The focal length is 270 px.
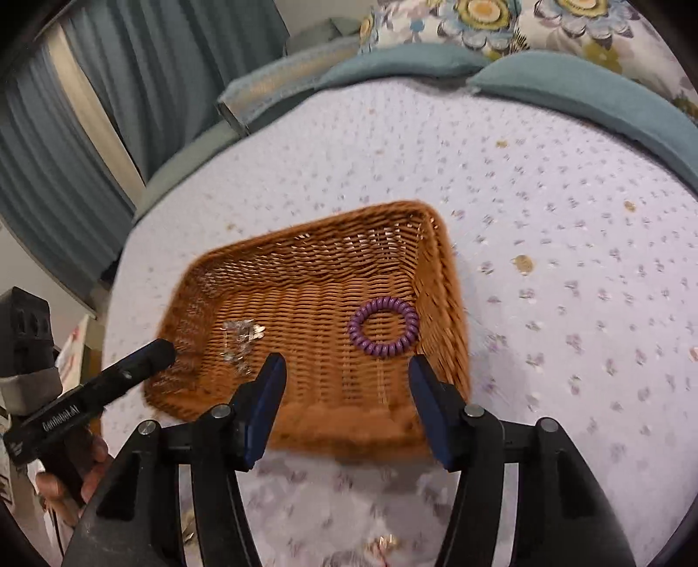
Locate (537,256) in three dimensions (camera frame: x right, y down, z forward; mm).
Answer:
(180, -32, 206)

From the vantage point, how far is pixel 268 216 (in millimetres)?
400

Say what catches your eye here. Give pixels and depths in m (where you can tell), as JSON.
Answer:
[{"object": "pale flowered cover", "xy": [567, 262], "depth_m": 0.189}, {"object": "brown wicker basket", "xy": [441, 271], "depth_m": 0.164}, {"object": "purple spiral band", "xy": [384, 327]}]

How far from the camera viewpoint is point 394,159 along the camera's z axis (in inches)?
15.19

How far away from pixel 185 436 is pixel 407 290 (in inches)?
7.80

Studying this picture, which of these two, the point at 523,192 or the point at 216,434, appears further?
the point at 523,192

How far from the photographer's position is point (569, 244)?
0.654 ft

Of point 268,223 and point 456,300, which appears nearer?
point 456,300

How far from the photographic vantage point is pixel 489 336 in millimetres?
185

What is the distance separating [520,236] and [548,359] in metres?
0.130

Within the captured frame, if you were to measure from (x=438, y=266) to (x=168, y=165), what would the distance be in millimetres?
1922

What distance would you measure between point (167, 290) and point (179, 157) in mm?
1583

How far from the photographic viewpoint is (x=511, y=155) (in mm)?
306

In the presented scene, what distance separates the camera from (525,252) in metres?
0.213

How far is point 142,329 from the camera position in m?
0.348

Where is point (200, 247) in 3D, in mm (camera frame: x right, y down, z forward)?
(-267, -78, 430)

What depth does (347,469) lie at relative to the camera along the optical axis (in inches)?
6.50

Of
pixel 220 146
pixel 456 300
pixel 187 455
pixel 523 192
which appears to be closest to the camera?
pixel 187 455
